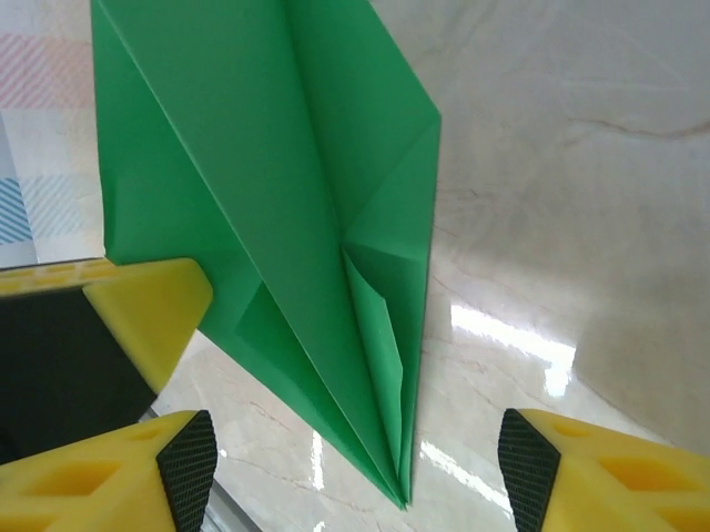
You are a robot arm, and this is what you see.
(1) the depth at the spot at pixel (635, 141)?
(1) 13.5in (2) 27.7in (3) 3.2in (4) 6.6in
Solution: (3) 3.2in
(2) From the spot at pixel (635, 141), how far is the spot at pixel (653, 316)?
(1) 1.4in (2) 2.3in
Solution: (1) 1.4in
(3) From the camera, how far is the spot at pixel (330, 187)?
(1) 5.4in (2) 9.4in
Solution: (1) 5.4in
(4) Any idea how far the spot at pixel (320, 93) is from the spot at pixel (554, 231)?
(1) 1.5in (2) 3.0in
Solution: (2) 3.0in
(5) How distant is the spot at pixel (659, 98) from the spot at pixel (402, 235)?
(1) 1.2in (2) 2.6in
Solution: (2) 2.6in
(6) How far off is the spot at pixel (402, 235) from whoever took this picture?
(1) 8.2in (2) 4.9in
Solution: (2) 4.9in
